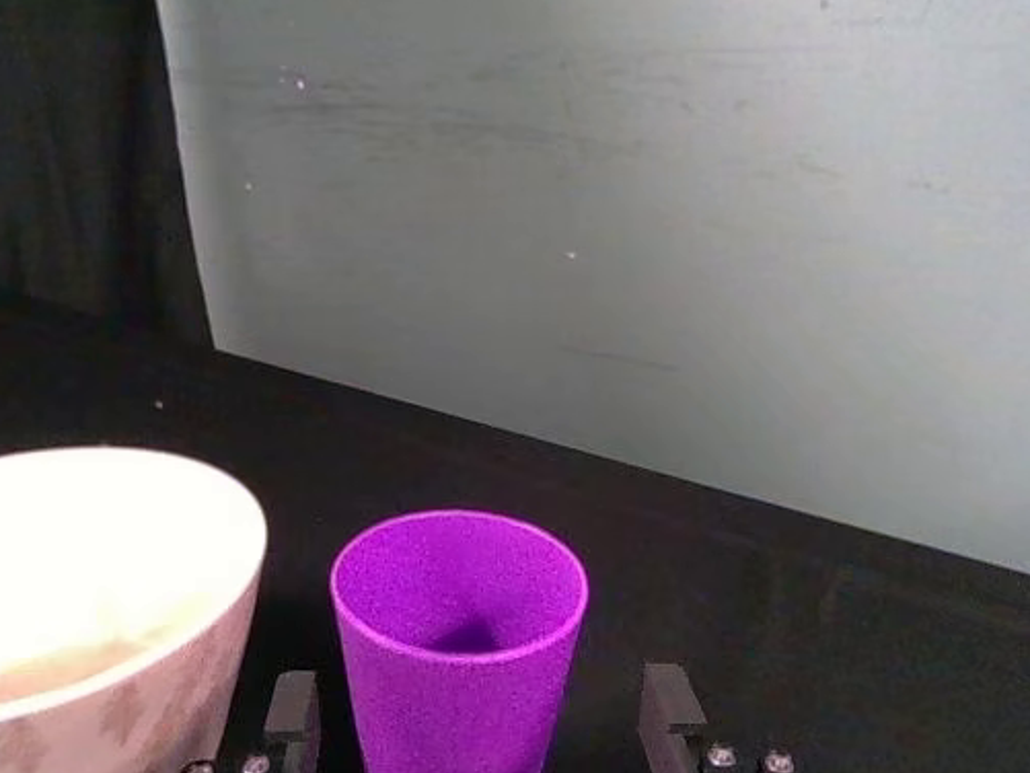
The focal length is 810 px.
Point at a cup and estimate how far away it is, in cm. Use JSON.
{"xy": [459, 605], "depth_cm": 24.6}
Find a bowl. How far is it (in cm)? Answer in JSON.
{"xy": [7, 636], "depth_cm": 27.1}
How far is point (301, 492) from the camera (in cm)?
42.2
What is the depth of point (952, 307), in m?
0.593
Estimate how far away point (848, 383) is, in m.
0.649
